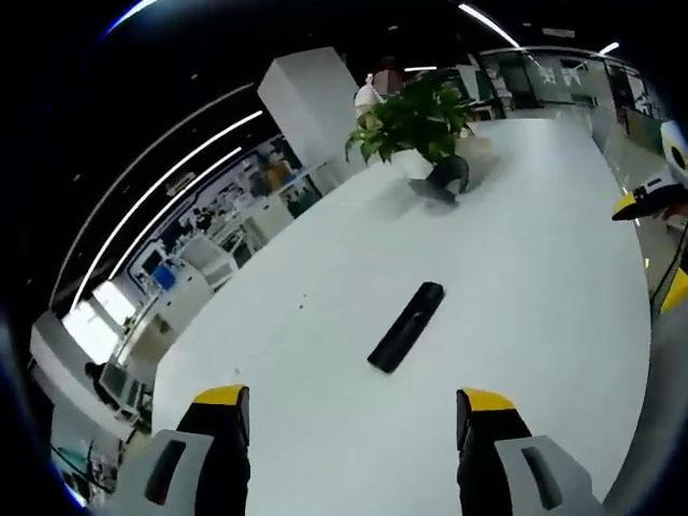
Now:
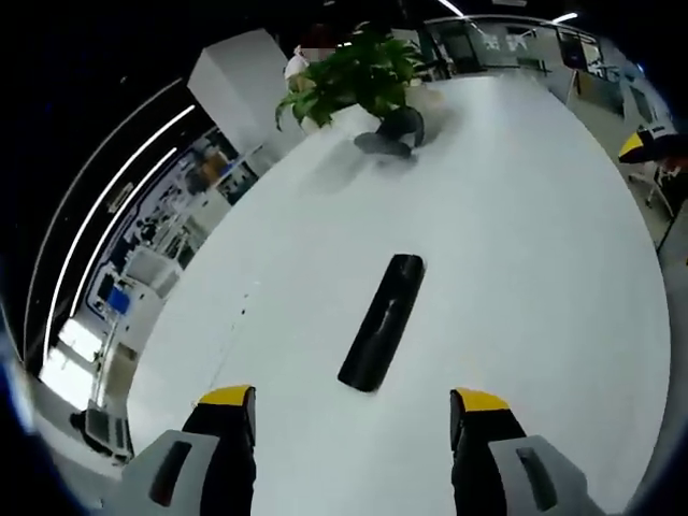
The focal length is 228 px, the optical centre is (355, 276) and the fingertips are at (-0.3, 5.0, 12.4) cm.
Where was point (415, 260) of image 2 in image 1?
[438, 288]
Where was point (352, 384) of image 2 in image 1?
[377, 364]
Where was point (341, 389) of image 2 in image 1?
[367, 369]
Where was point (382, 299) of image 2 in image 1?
[409, 311]
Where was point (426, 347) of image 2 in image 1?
[434, 348]
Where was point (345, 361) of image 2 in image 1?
[375, 349]
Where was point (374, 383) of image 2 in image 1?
[393, 366]
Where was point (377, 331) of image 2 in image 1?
[402, 331]
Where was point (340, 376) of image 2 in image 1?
[369, 358]
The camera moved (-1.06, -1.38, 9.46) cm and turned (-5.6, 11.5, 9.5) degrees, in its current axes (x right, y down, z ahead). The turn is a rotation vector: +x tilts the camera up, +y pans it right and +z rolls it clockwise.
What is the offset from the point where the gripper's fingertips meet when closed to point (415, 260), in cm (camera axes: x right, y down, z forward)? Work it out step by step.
Match in image 1: (438, 288)
Lens distortion: too large to triangulate
Depth by eye ~ 24.0 cm
Right of the camera ~ 6.5 cm
Down from the camera ~ -1.7 cm
From the fingertips = (right, down, depth) - fingertips = (6.5, -1.7, 24.0) - (-0.3, 5.0, 12.4) = (6.8, -6.7, 11.6) cm
Between the fingers? no
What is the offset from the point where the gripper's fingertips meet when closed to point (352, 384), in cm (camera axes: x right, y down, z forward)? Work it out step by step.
Match in image 1: (377, 364)
Lens distortion: small
With the camera's turn undone = (377, 364) rotated by (5.6, -11.5, -9.5) degrees = (343, 338)
Shift in y = 338 - 384 = -46 px
Pixels from centre = 338 - 276 = 62 px
Depth = (focal length * move down - pixels from centre * move ahead) / shift = (228 * (-1.38) - 62 * 9.46) / (-46) = (-314.64 - 586.52) / (-46) = -901.16 / (-46) = 19.6 cm
Right of the camera ~ -0.3 cm
Down from the camera ~ 10.1 cm
From the fingertips = (right, down, depth) - fingertips = (-0.3, 10.1, 19.6) - (-0.3, 5.0, 12.4) = (0.0, 5.1, 7.2) cm
Between the fingers? no
